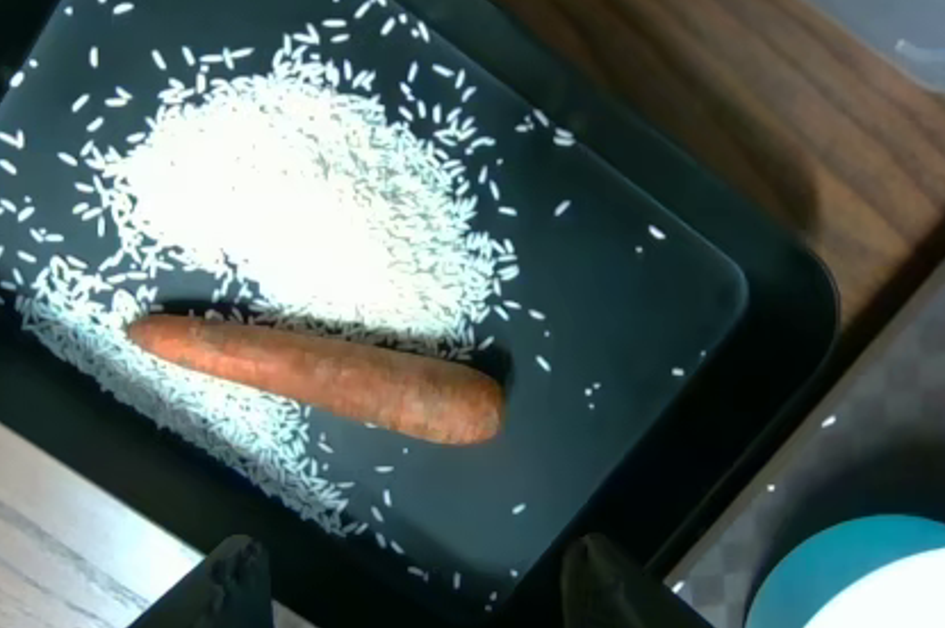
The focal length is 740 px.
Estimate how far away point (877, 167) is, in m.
0.25
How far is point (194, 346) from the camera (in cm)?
24.3
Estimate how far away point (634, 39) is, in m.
0.24
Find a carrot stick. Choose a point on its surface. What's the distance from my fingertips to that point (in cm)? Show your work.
Where the fingertips would meet: pixel (404, 574), depth ≈ 9.5 cm
Carrot stick: pixel (429, 399), depth ≈ 24.0 cm
Ahead = object depth - fingertip depth = 24.0 - 9.5 = 14.5 cm
Right of the fingertips ≈ 0.7 cm
Down from the fingertips ≈ -0.6 cm
Total distance = sqrt(ahead^2 + right^2 + down^2) = sqrt(14.5^2 + 0.7^2 + (-0.6)^2) = 14.5 cm
